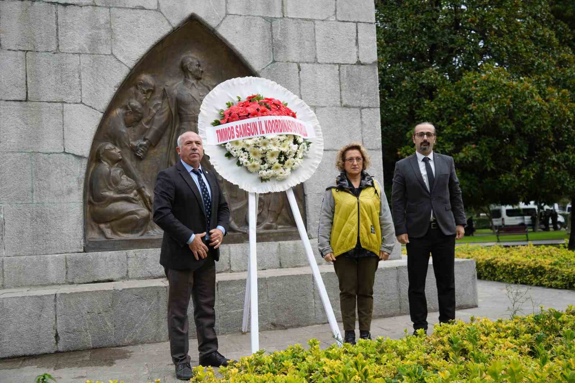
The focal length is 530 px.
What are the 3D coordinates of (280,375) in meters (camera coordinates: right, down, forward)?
(-0.04, 0.98, 2.81)

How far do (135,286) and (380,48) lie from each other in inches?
435

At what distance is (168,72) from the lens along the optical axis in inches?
257

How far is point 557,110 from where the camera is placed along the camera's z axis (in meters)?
11.9

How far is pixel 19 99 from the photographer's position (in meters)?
5.79

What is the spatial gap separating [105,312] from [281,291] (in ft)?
6.15

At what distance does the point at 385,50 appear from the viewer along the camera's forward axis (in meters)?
14.5

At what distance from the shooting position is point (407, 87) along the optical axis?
1401cm

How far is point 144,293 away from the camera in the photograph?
5.50 meters

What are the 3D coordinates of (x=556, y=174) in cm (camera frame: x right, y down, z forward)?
(620, -39, 1219)

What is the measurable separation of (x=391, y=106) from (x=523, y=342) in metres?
11.4

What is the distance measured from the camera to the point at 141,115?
6.33 meters

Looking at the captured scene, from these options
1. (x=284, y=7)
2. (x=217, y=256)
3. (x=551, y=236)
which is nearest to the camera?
(x=217, y=256)

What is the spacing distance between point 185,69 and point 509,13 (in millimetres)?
11026

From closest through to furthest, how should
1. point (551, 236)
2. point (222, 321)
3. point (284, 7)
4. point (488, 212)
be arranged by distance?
point (222, 321) → point (284, 7) → point (551, 236) → point (488, 212)

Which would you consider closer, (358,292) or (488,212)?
(358,292)

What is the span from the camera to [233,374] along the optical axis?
2896mm

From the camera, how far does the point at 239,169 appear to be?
4.67 metres

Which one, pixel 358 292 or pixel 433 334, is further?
pixel 358 292

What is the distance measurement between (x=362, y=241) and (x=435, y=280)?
2.20 meters

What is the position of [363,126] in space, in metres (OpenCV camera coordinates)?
(1.02, -0.87, 7.05)

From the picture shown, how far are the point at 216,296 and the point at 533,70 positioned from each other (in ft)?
38.4
